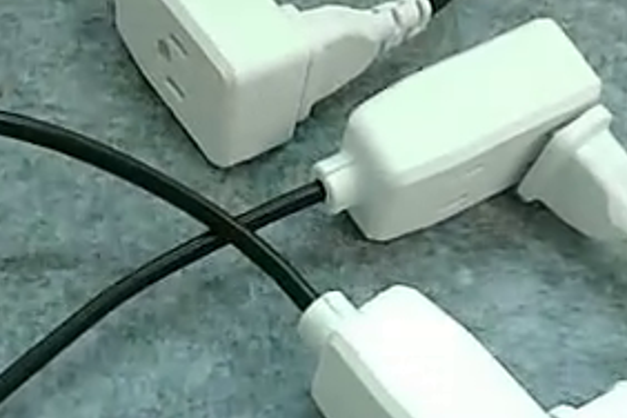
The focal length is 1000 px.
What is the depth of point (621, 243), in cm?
19.7
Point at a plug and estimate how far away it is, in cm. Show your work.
Location: (450, 134)
Edge pixels: (328, 197), (589, 67)
Span in the image = sqrt((589 - 328)^2 + (197 - 67)^2) = 292 px
Actual span: about 5.5 cm
Distance from the camera = focal length * actual span / span in the image = 1000 * 5.5 / 292 = 18.8 cm
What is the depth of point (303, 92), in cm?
20.4
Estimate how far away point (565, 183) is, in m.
0.20
